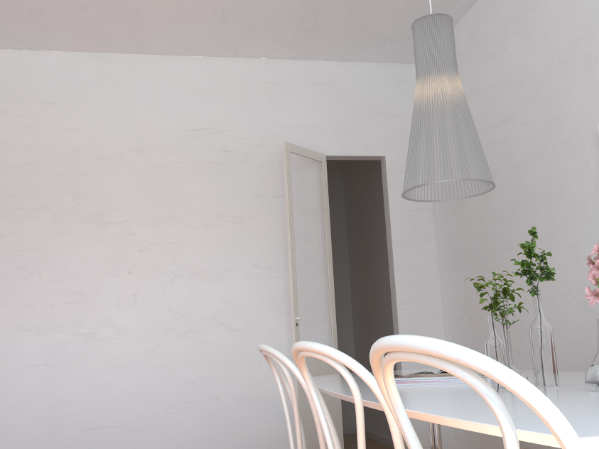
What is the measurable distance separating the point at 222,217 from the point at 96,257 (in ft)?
2.77

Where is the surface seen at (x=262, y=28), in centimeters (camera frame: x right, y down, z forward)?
(-24, -125, 404)

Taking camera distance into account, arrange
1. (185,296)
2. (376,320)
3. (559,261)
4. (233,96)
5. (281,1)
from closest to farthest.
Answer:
(559,261) < (281,1) < (185,296) < (233,96) < (376,320)

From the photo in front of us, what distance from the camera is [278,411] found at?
4.02m

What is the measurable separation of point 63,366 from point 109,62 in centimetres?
201

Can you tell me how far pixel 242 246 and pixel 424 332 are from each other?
138cm

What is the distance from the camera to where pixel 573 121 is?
298cm

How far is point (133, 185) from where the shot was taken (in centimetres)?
411

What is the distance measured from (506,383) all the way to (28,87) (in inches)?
160

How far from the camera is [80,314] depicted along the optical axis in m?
3.89

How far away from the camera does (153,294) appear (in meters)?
4.00

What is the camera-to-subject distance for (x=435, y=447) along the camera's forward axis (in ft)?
7.23

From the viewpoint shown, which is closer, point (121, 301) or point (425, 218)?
point (121, 301)

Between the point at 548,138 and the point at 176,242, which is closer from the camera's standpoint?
the point at 548,138

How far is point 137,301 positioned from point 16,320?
73 centimetres

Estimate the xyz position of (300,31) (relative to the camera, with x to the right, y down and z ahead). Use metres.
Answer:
(0.01, -1.25, 4.12)

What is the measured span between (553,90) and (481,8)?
3.11 ft

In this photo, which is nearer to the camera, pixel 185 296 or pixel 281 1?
pixel 281 1

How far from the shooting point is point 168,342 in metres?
3.97

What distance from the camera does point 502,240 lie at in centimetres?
361

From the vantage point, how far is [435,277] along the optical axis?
14.5ft

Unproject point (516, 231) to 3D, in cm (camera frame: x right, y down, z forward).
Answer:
(118, 4, 346)

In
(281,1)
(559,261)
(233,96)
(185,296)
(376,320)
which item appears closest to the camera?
(559,261)
